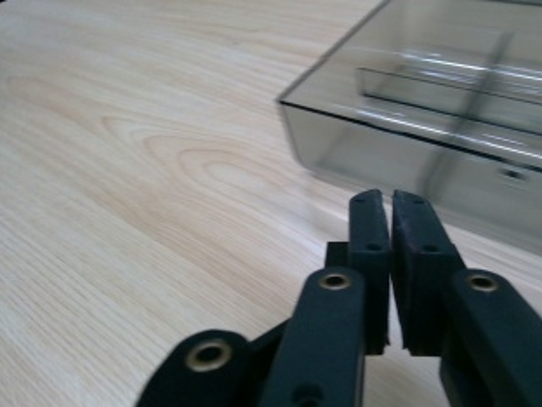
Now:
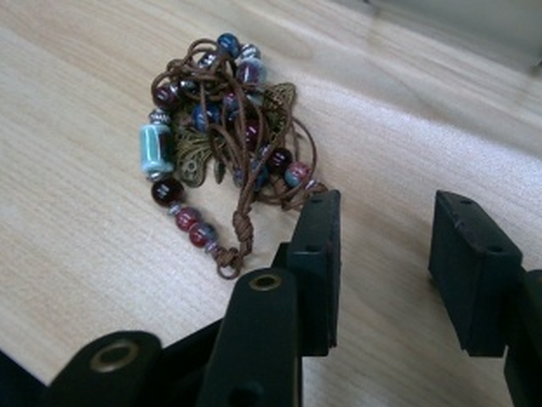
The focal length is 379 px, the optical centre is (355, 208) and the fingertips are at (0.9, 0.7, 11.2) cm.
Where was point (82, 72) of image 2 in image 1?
[172, 252]
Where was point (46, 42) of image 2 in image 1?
[148, 228]
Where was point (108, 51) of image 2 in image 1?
[198, 236]
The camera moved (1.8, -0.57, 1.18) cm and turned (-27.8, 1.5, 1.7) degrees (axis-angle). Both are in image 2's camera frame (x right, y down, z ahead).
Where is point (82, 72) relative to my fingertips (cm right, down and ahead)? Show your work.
Match in image 1: (172, 252)
Lens distortion: small
Corrected for the turn = (172, 252) rotated by (27.8, -1.5, -1.7) degrees = (146, 67)
Parallax in x = 146 − 82 = 64 px
Pixels from centre = 146 − 355 = -209 px
Depth = (focal length × move right − pixels from centre × move ahead) ÷ parallax = (379 × 1.8 − (-209) × 1.18) ÷ 64 = (682.2 − (-246.62)) ÷ 64 = 928.82 ÷ 64 = 14.5 cm
Right of the camera ≈ -10.6 cm
Down from the camera ≈ -5.3 cm
Offset = (right, down, depth) − fingertips = (-10.6, -5.3, 14.5) − (0.9, 0.7, 11.2) = (-11.5, -6.0, 3.3) cm
Between the fingers? no
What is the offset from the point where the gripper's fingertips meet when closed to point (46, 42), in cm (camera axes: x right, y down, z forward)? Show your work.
Match in image 1: (148, 228)
Lens distortion: small
Corrected for the turn = (148, 228) rotated by (27.8, -1.5, -1.7) degrees = (112, 39)
Parallax in x = 112 − 46 = 66 px
Pixels from centre = 112 − 355 = -243 px
Depth = (focal length × move right − pixels from centre × move ahead) ÷ parallax = (379 × 1.8 − (-243) × 1.18) ÷ 66 = (682.2 − (-286.74)) ÷ 66 = 968.94 ÷ 66 = 14.7 cm
Right of the camera = (x − centre x) × depth ÷ focal length = (46 − 355) × 14.7 ÷ 379 = -12.0 cm
Down from the camera = (y − centre y) × depth ÷ focal length = (42 − 208) × 14.7 ÷ 379 = -6.4 cm
Offset = (right, down, depth) − fingertips = (-12.0, -6.4, 14.7) − (0.9, 0.7, 11.2) = (-12.9, -7.1, 3.5) cm
Between the fingers? no
